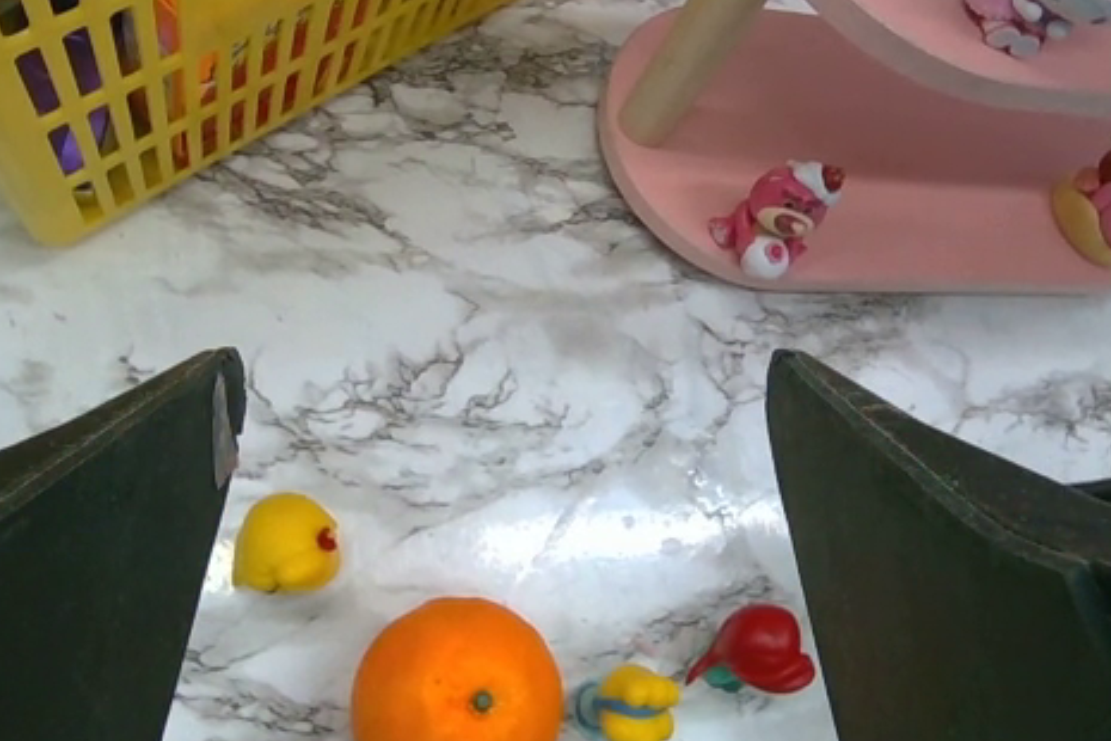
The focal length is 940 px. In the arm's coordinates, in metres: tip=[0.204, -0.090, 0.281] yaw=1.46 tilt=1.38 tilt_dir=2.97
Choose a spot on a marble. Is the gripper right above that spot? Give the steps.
Marble: pixel (517, 395)
Where the gripper would land: (336, 607)
Error right in the image ≈ 0.074 m
Error up in the image ≈ 0.098 m
Image right, in the arm's axes = (cos(yaw), sin(yaw)) = (cos(1.46), sin(1.46)) = (0.111, 0.994)
Image up, in the arm's axes = (-sin(yaw), cos(yaw)) = (-0.994, 0.111)
Move = error right × image right + error up × image up = 0.074 × (0.111, 0.994) + 0.098 × (-0.994, 0.111) = (-0.089, 0.084) m
Goal = tip + move = (0.204, -0.090) + (-0.089, 0.084) = (0.115, -0.006) m
Distance to move = √((-0.089)² + 0.084²) = 0.122 m
Lined up (within 0.02 m)? 0.122 ≥ 0.02, so no
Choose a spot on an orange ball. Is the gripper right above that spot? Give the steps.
Orange ball: pixel (457, 706)
Where the gripper would land: (336, 607)
Error right in the image ≈ 0.037 m
Error up in the image ≈ -0.039 m
Image right, in the arm's axes = (cos(yaw), sin(yaw)) = (cos(1.46), sin(1.46)) = (0.111, 0.994)
Image up, in the arm's axes = (-sin(yaw), cos(yaw)) = (-0.994, 0.111)
Move = error right × image right + error up × image up = 0.037 × (0.111, 0.994) + (-0.039) × (-0.994, 0.111) = (0.043, 0.032) m
Goal = tip + move = (0.204, -0.090) + (0.043, 0.032) = (0.247, -0.058) m
Distance to move = √(0.043² + 0.032²) = 0.054 m
Lined up (within 0.02 m)? 0.054 ≥ 0.02, so no
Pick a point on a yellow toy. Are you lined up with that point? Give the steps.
Yellow toy: pixel (287, 539)
Where the gripper would land: (336, 607)
Error right in the image ≈ -0.024 m
Error up in the image ≈ 0.015 m
Image right, in the arm's axes = (cos(yaw), sin(yaw)) = (cos(1.46), sin(1.46)) = (0.111, 0.994)
Image up, in the arm's axes = (-sin(yaw), cos(yaw)) = (-0.994, 0.111)
Move = error right × image right + error up × image up = -0.024 × (0.111, 0.994) + 0.015 × (-0.994, 0.111) = (-0.018, -0.022) m
Goal = tip + move = (0.204, -0.090) + (-0.018, -0.022) = (0.186, -0.112) m
Distance to move = √((-0.018)² + (-0.022)²) = 0.028 m
Lined up (within 0.02 m)? 0.028 ≥ 0.02, so no
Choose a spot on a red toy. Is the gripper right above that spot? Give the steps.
Red toy: pixel (756, 651)
Where the gripper would land: (336, 607)
Error right in the image ≈ 0.163 m
Error up in the image ≈ -0.016 m
Image right, in the arm's axes = (cos(yaw), sin(yaw)) = (cos(1.46), sin(1.46)) = (0.111, 0.994)
Image up, in the arm's axes = (-sin(yaw), cos(yaw)) = (-0.994, 0.111)
Move = error right × image right + error up × image up = 0.163 × (0.111, 0.994) + (-0.016) × (-0.994, 0.111) = (0.034, 0.160) m
Goal = tip + move = (0.204, -0.090) + (0.034, 0.160) = (0.238, 0.070) m
Distance to move = √(0.034² + 0.160²) = 0.164 m
Lined up (within 0.02 m)? 0.164 ≥ 0.02, so no
